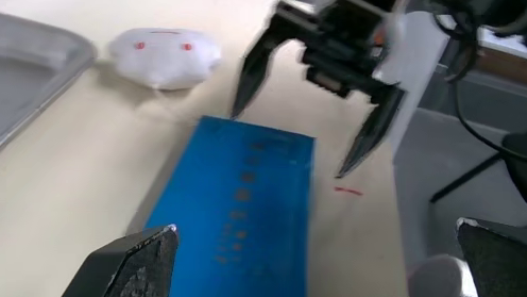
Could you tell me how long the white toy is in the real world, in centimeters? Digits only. 9.0
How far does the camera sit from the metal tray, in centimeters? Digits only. 34.2
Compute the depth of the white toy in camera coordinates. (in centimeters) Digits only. 34.6
